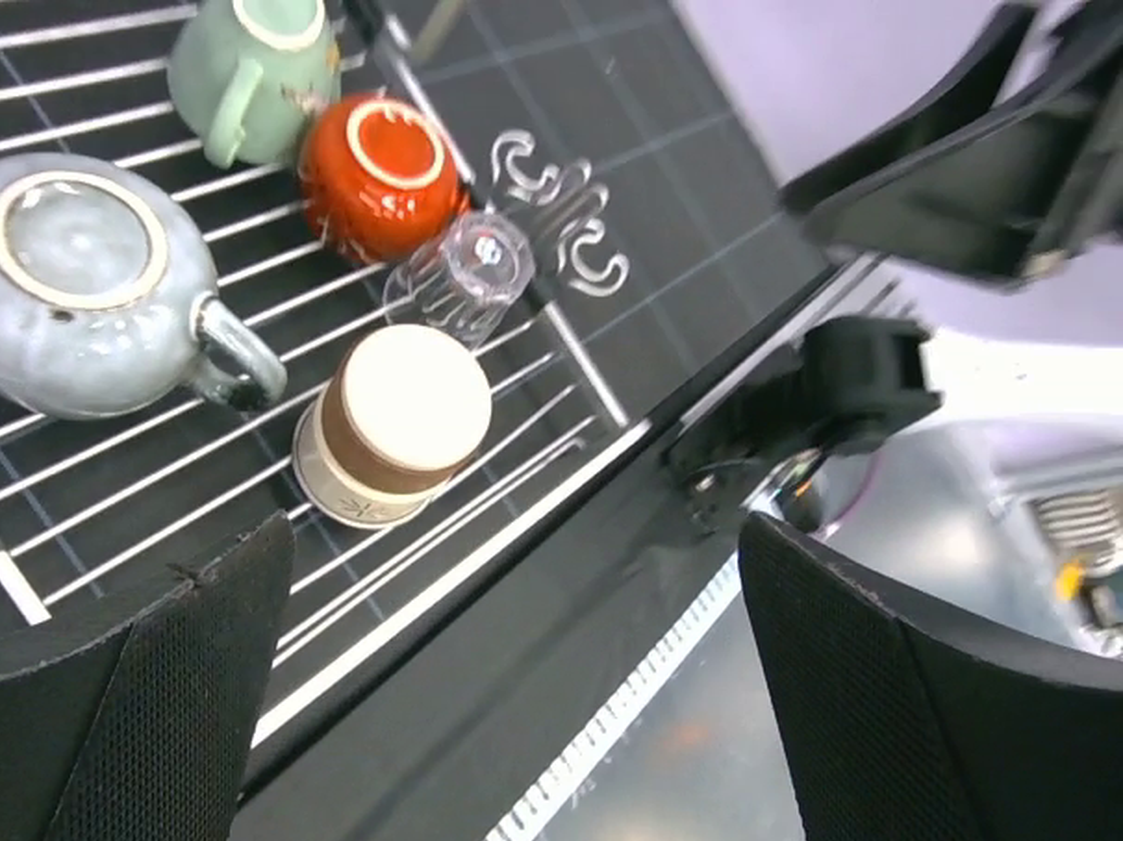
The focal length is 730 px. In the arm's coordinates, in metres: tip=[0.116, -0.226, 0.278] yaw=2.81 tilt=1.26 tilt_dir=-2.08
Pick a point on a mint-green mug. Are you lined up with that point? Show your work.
Mint-green mug: at (256, 63)
Where the gripper would land if it went straight down: (254, 636)
Gap right in the image ≈ -0.050 m
Gap up in the image ≈ 0.250 m
Image right, in the arm's axes = (cos(yaw), sin(yaw)) = (cos(2.81), sin(2.81)) = (-0.946, 0.326)
Image up, in the arm's axes = (-sin(yaw), cos(yaw)) = (-0.326, -0.946)
Move = gap right × image right + gap up × image up = -0.050 × (-0.946, 0.326) + 0.250 × (-0.326, -0.946) = (-0.034, -0.253) m
Goal = tip + move = (0.116, -0.226) + (-0.034, -0.253) = (0.082, -0.479) m
Distance to move = √((-0.034)² + (-0.253)²) = 0.255 m
Lined up (within 0.02 m)? 0.255 ≥ 0.02, so no
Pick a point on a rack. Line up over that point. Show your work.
Rack: at (62, 508)
Where the gripper would land if it went straight down: (254, 636)
Gap right in the image ≈ -0.094 m
Gap up in the image ≈ 0.053 m
Image right, in the arm's axes = (cos(yaw), sin(yaw)) = (cos(2.81), sin(2.81)) = (-0.946, 0.326)
Image up, in the arm's axes = (-sin(yaw), cos(yaw)) = (-0.326, -0.946)
Move = gap right × image right + gap up × image up = -0.094 × (-0.946, 0.326) + 0.053 × (-0.326, -0.946) = (0.072, -0.081) m
Goal = tip + move = (0.116, -0.226) + (0.072, -0.081) = (0.188, -0.307) m
Distance to move = √(0.072² + (-0.081)²) = 0.108 m
Lined up before the move (within 0.02 m)? 0.108 ≥ 0.02, so no
